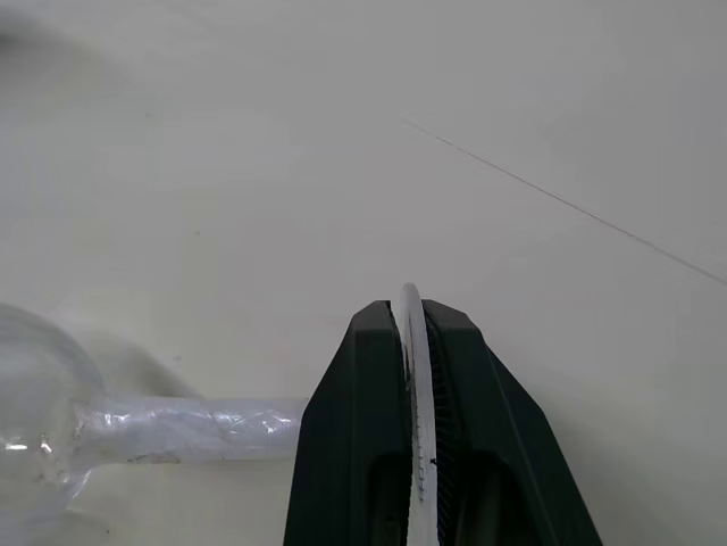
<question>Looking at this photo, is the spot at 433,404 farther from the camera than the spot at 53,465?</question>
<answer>no</answer>
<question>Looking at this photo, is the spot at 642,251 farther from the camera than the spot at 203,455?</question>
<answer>yes</answer>
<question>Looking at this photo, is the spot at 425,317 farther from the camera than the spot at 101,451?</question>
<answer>no</answer>
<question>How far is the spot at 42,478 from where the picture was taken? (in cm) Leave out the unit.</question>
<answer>11.4</answer>
